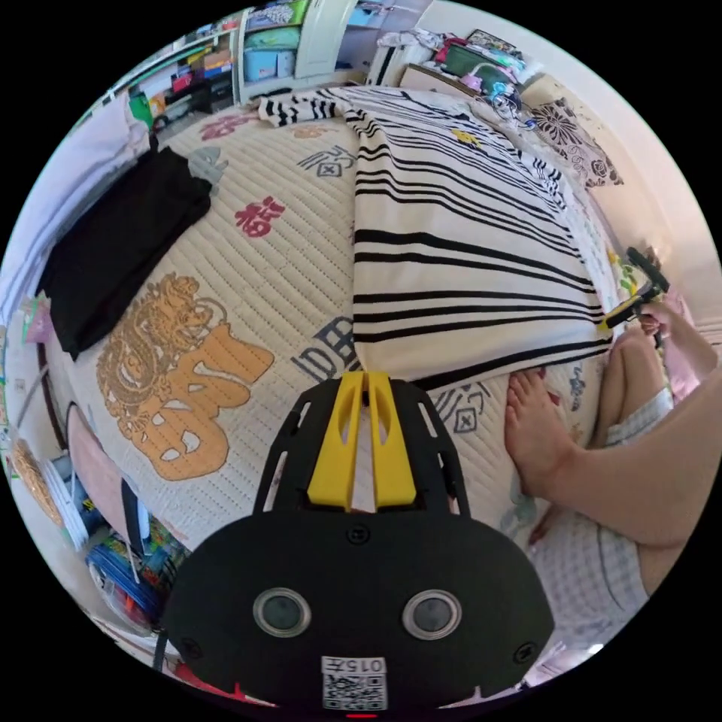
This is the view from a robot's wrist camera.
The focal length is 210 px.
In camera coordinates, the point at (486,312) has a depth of 0.185 metres.
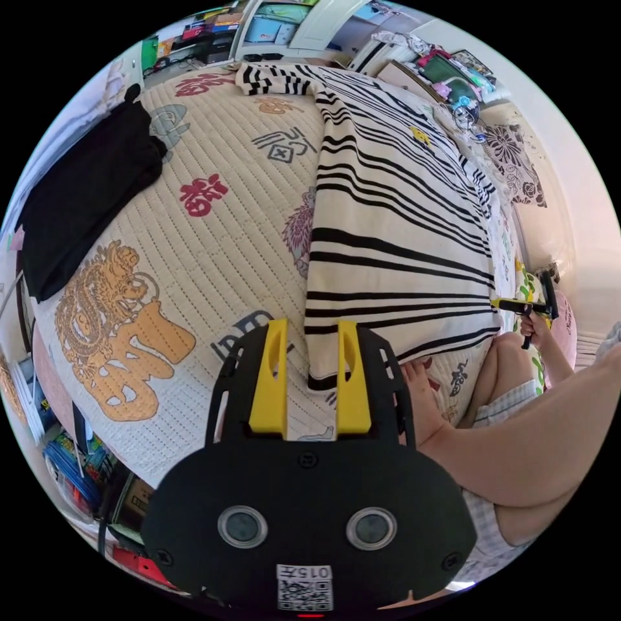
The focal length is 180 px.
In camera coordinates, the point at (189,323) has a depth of 0.135 metres.
